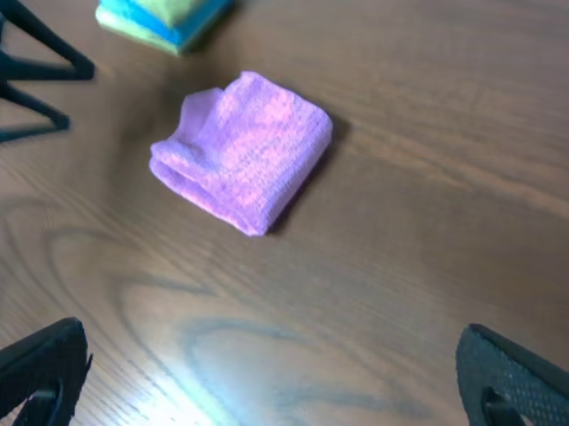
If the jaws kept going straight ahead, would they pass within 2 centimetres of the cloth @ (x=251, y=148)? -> No
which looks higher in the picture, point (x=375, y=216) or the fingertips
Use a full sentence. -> In the picture, point (x=375, y=216) appears higher than the fingertips.
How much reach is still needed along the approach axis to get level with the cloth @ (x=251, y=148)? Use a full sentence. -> The forward distance from the fingertips along the approach axis to the cloth @ (x=251, y=148) is 281 millimetres.
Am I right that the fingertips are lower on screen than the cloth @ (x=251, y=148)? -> Yes.
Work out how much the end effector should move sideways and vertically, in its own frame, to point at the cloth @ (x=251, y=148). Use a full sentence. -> To center the cloth @ (x=251, y=148) on the tool axis, the gripper moves 18 millimetres to the left and 25 millimetres down.
